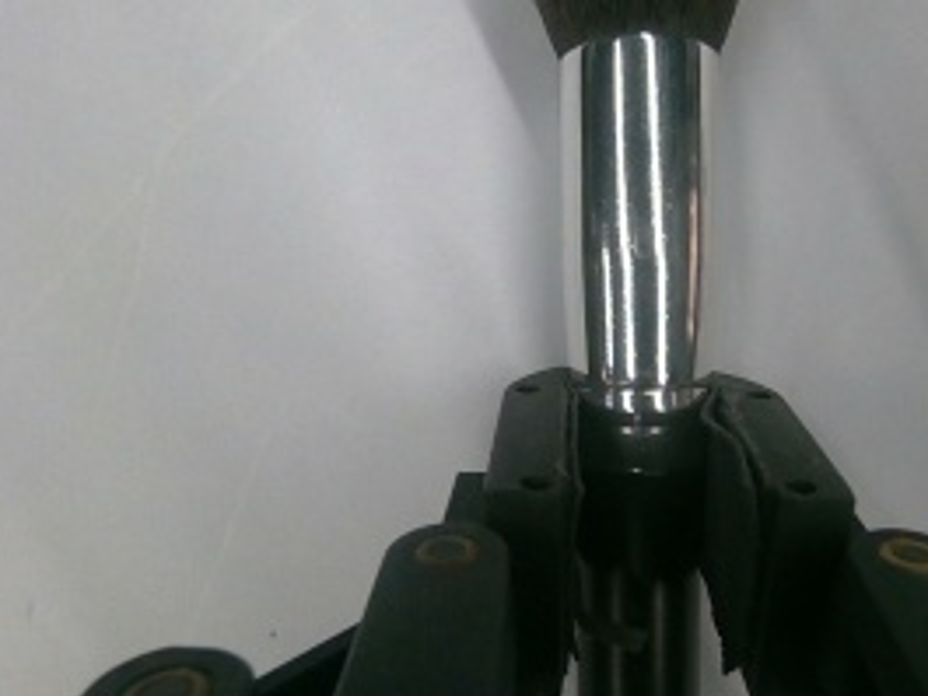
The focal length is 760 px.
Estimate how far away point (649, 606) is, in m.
0.091
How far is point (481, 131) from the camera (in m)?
0.107
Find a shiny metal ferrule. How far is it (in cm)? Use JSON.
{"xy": [635, 78], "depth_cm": 8.4}
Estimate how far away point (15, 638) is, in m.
0.114
